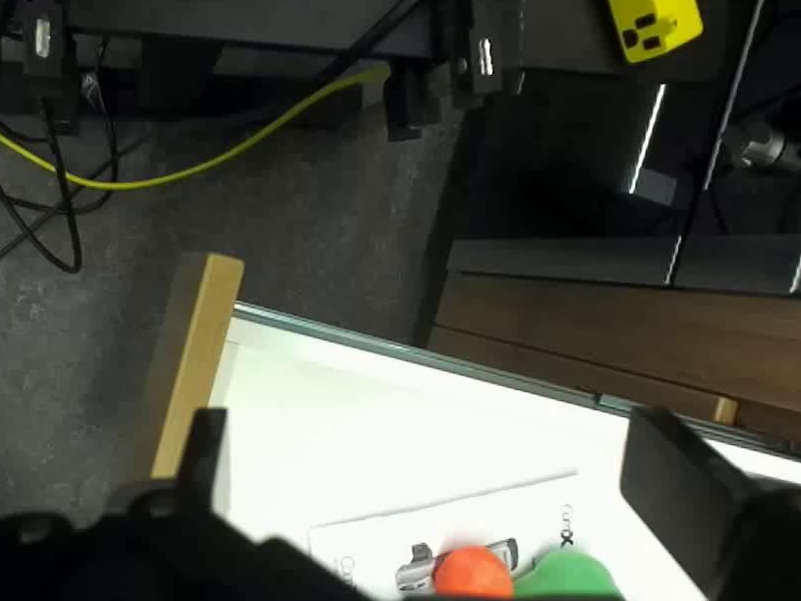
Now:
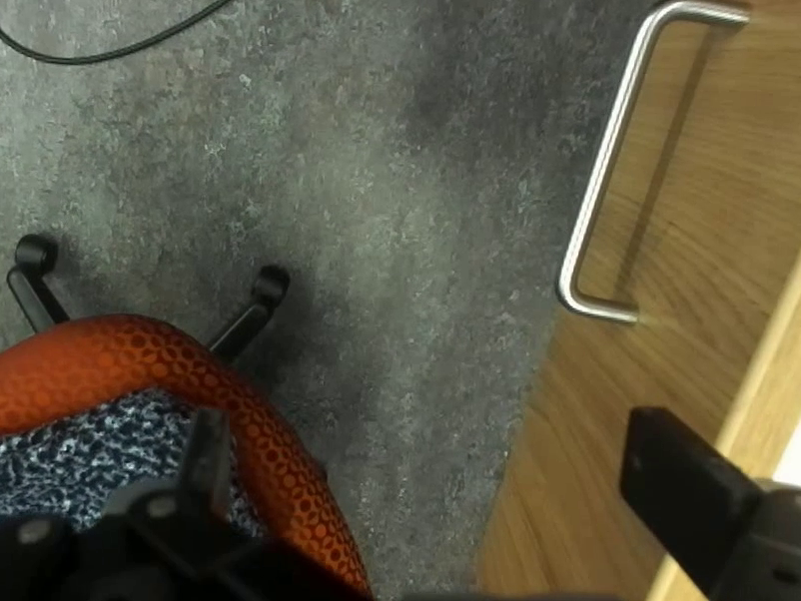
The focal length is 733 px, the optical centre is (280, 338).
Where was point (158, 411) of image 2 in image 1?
out of view
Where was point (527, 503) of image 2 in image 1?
out of view
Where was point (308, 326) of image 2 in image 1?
out of view
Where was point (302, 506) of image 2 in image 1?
out of view
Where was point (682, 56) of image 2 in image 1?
hidden
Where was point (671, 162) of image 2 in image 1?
out of view
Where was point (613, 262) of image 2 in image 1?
out of view
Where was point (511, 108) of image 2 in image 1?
hidden
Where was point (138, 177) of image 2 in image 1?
out of view
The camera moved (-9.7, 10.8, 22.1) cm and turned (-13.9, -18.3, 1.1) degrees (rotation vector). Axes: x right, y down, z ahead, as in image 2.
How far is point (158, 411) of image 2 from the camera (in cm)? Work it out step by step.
Match in image 1: out of view, so can't triangulate
Depth: about 56.5 cm
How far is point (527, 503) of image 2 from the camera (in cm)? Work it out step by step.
Match in image 1: out of view, so can't triangulate
Depth: about 33.0 cm
